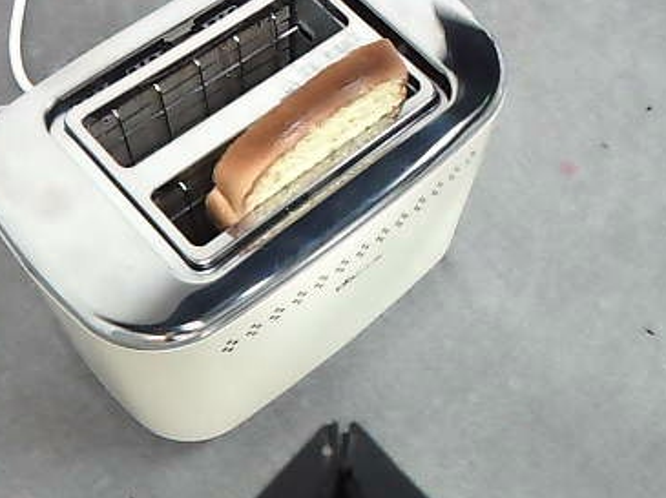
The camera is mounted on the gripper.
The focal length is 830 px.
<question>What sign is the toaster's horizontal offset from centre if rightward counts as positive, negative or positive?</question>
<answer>negative</answer>
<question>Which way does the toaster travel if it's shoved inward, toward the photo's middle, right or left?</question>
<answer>right</answer>
